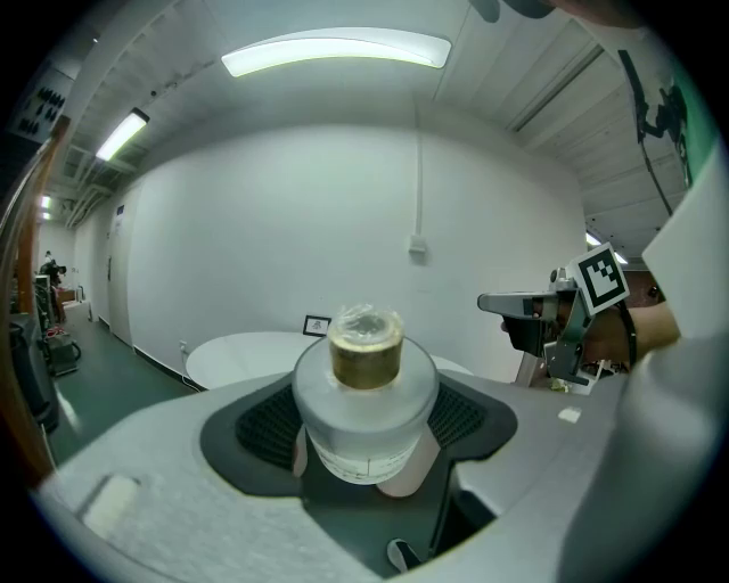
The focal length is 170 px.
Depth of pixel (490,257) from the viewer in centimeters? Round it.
approximately 96 cm
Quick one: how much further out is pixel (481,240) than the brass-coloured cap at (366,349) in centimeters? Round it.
approximately 90 cm
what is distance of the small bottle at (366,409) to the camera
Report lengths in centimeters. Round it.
approximately 6 cm
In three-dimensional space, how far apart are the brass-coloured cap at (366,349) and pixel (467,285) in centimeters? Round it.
approximately 110 cm
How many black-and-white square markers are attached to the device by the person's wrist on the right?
One such marker is visible on the device at the right.
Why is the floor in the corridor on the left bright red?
The floor there isn't red; it is a dull green.
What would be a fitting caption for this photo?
A gripper holds a bottle in front of a plain white wall, seen through a fisheye lens.
